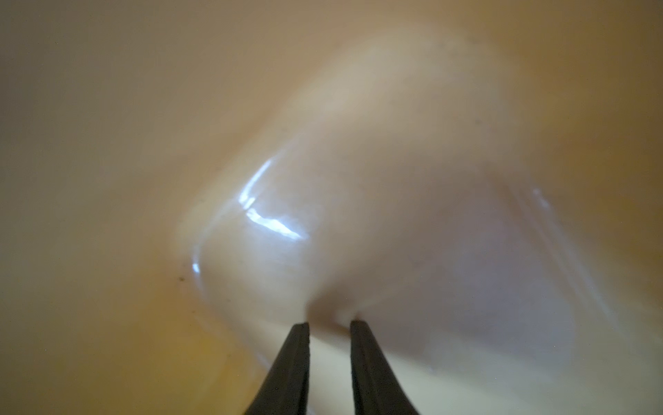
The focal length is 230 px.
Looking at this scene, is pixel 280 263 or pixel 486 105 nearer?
pixel 486 105

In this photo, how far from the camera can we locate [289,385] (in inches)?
2.49

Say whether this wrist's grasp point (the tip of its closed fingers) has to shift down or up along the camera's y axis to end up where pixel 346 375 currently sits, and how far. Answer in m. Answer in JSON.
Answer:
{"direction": "down", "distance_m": 0.022}

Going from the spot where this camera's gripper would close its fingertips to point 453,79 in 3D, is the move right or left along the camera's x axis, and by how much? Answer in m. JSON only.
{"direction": "right", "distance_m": 0.035}

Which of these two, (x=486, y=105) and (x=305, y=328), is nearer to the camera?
(x=486, y=105)

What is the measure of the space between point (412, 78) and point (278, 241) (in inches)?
2.84

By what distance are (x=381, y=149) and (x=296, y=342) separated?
0.221 feet

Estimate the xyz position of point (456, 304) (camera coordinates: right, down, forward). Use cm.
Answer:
(5.4, 3.9, 9.8)

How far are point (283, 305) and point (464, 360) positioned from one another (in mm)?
84

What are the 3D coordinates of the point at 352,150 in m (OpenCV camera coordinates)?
(0.008, -0.016, 0.077)

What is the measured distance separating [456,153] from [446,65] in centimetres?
2.5

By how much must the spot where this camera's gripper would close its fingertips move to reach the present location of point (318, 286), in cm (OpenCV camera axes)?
(-0.5, -1.7, 0.6)

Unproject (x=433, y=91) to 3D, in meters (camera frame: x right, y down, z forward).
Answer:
(0.031, -0.030, 0.067)

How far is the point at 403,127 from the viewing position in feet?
0.235

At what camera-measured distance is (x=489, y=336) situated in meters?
0.099

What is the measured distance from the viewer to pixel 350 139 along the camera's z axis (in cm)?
7.5

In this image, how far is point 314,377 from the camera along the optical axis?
10.7 centimetres

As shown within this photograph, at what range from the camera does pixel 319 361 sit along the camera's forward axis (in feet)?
0.346

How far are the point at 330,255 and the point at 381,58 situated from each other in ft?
0.223

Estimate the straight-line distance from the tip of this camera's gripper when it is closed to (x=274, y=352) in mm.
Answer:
30

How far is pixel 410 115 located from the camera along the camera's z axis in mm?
70

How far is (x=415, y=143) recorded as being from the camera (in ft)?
0.242

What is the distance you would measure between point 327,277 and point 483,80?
0.084 meters

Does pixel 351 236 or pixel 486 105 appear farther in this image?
pixel 351 236

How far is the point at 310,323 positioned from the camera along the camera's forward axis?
0.341 ft
